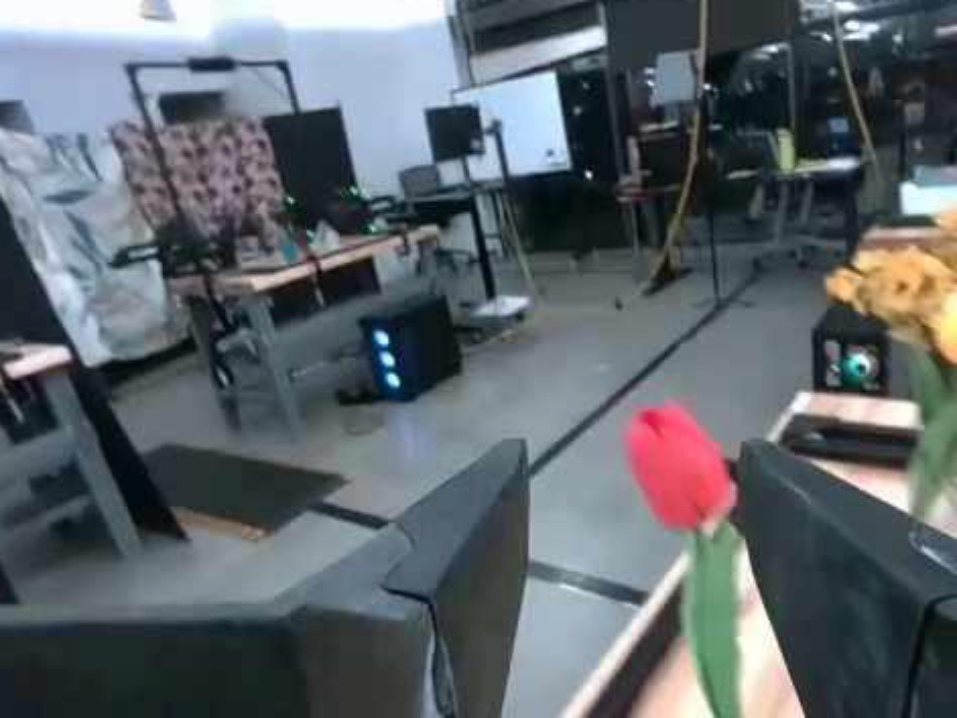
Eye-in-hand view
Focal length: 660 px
To grab the red tulip @ column 679, row 468, do I steer left or right? -> right
How far is the red tulip @ column 679, row 468 from me, looking through this camera, in centimeters? Number only. -> 23.5
